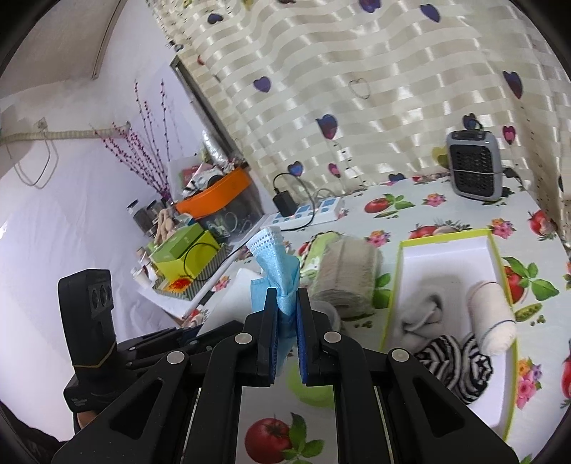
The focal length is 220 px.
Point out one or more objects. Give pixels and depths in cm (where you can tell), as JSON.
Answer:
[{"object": "blue mask", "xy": [277, 271], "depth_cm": 10.6}, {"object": "box", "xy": [443, 238], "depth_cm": 22.2}, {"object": "striped cloth", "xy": [455, 361]}]

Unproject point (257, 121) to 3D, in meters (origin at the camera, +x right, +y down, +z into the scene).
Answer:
(-0.064, -0.287, 0.473)

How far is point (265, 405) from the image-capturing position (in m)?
0.192

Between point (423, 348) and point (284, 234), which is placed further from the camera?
point (284, 234)

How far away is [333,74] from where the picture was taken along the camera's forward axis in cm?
32.4

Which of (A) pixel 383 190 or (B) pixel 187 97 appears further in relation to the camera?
(B) pixel 187 97

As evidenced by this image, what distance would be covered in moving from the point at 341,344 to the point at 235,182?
581 millimetres

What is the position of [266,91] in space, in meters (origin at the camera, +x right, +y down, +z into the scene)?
(-0.040, -0.342, 0.419)

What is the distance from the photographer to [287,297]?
106 millimetres

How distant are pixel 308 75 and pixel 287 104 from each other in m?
0.093

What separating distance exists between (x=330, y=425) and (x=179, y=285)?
540mm

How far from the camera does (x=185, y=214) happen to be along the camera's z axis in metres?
0.641

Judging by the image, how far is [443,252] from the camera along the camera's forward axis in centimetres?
22.5

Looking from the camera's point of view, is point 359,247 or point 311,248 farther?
point 311,248

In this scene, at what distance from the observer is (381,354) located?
0.230 feet

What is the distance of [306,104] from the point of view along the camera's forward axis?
401 millimetres

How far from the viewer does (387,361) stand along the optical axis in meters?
0.064

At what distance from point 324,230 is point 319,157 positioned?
0.183 m
